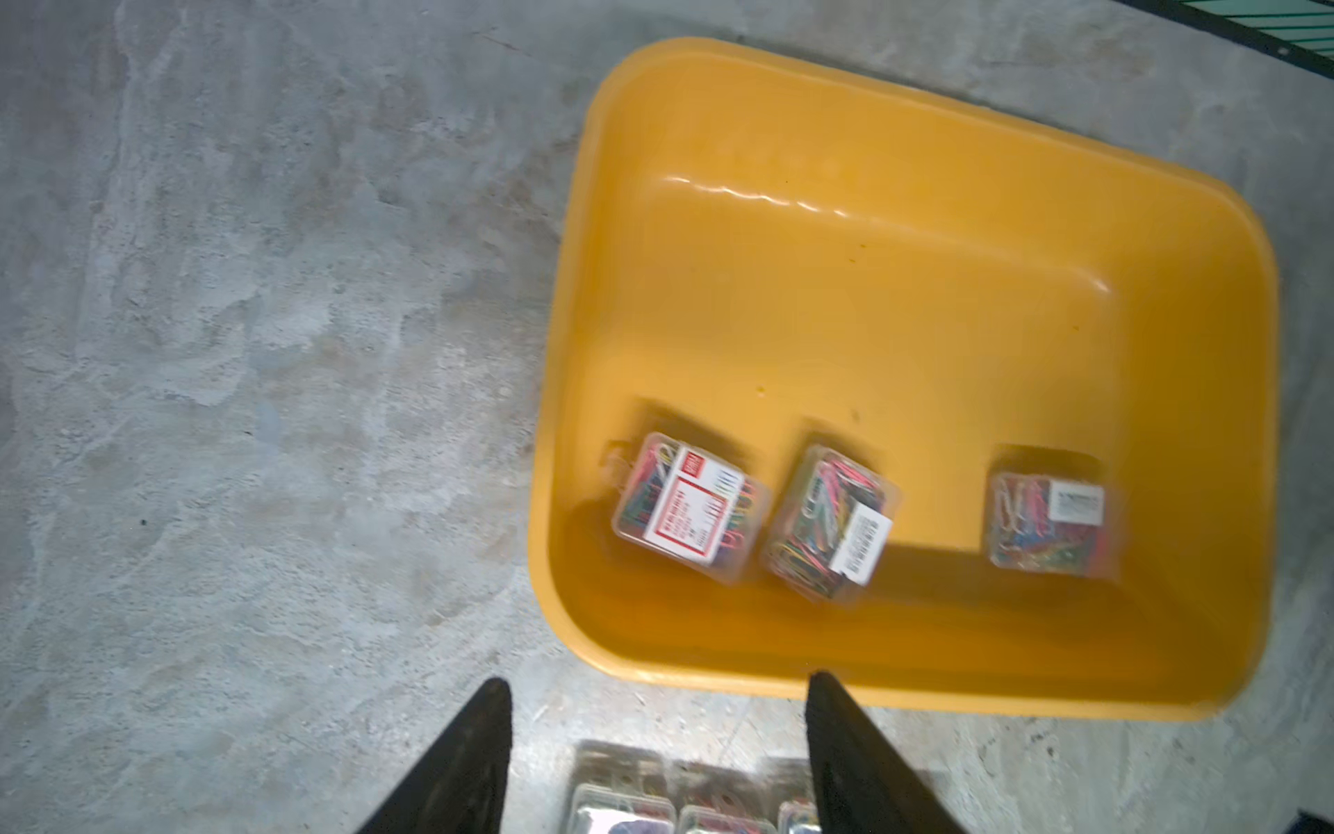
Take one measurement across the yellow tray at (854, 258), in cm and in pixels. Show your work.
Actual span ≈ 25.1 cm
Edges: (882, 704), (950, 99)
Span in pixels = √((950 - 882)² + (704 - 99)²) = 609 px
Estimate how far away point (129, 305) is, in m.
0.221
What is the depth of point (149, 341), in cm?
22.2
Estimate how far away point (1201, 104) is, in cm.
31.9
